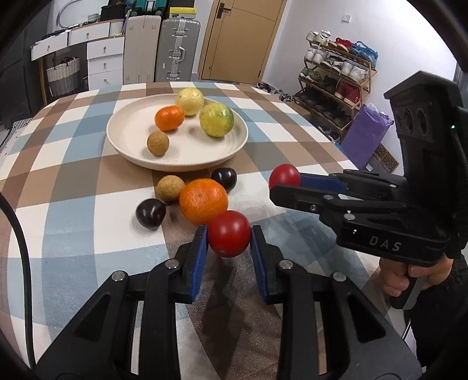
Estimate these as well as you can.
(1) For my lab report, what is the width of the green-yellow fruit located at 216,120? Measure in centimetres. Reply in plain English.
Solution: Around 5.2 centimeters, I'd say.
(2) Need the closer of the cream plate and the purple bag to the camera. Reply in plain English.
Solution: The closer one is the cream plate.
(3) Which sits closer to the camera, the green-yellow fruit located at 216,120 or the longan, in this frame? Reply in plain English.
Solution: The longan, by the look of it.
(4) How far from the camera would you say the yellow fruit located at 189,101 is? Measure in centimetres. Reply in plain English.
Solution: Around 28.3 centimeters.
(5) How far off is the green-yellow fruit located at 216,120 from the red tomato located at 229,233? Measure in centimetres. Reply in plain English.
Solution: Just about 18.5 centimeters.
